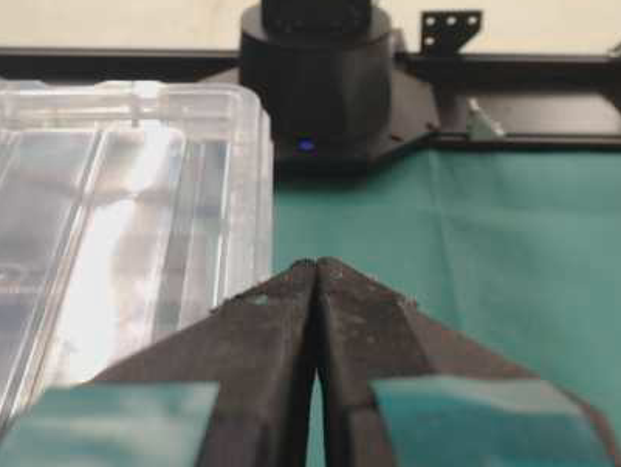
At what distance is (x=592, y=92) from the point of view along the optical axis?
89.7 cm

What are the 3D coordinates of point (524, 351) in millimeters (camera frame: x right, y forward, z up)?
(128, 590, -70)

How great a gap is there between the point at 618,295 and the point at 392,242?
0.508ft

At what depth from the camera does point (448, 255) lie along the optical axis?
67.9 centimetres

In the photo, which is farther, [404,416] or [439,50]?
[439,50]

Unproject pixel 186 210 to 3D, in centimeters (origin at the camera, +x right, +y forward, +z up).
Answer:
(-6.3, 50.1, 1.2)

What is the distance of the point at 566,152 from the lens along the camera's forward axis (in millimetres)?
815

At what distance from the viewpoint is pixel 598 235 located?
0.706 metres

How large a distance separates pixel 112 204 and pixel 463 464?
444 millimetres

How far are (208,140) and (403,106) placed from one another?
36.2cm

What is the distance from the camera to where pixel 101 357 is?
1.305 feet

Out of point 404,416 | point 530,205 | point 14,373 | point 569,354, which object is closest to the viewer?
point 404,416

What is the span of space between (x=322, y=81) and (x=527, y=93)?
232mm

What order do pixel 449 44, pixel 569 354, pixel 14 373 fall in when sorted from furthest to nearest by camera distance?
1. pixel 449 44
2. pixel 569 354
3. pixel 14 373

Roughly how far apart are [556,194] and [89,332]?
0.450m

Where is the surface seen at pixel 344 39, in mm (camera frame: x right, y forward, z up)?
(26, 750, 147)

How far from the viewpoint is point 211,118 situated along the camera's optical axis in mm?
497

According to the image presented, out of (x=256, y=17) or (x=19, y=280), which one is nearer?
(x=19, y=280)

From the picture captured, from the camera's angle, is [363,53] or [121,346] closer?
[121,346]

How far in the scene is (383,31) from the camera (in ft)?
2.514

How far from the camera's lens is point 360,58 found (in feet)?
2.468

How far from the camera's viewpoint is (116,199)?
0.508 meters

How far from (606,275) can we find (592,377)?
0.112 meters
